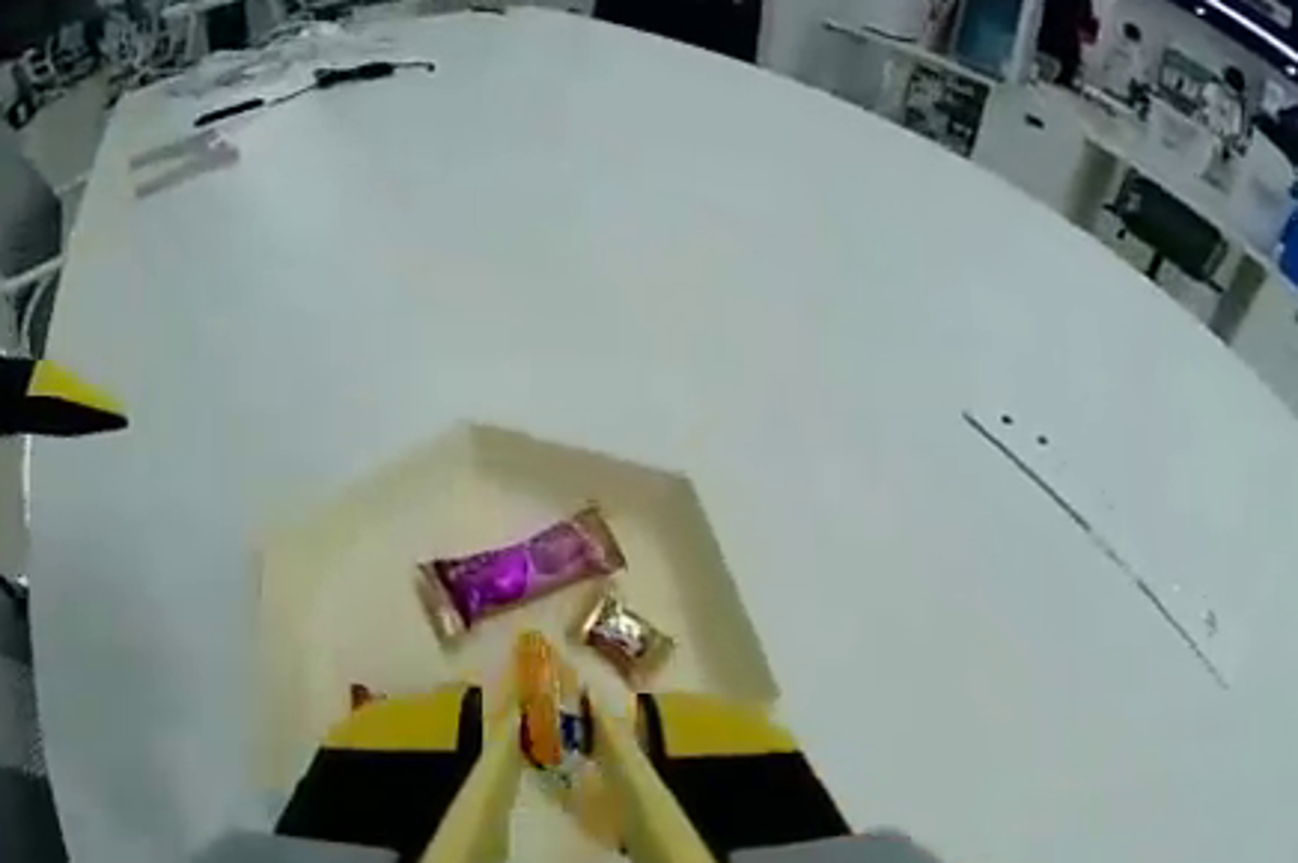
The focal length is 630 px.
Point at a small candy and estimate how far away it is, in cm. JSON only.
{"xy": [462, 587], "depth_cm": 25.3}
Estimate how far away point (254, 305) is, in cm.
43.1
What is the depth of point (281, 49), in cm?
110.0
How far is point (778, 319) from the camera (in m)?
0.434
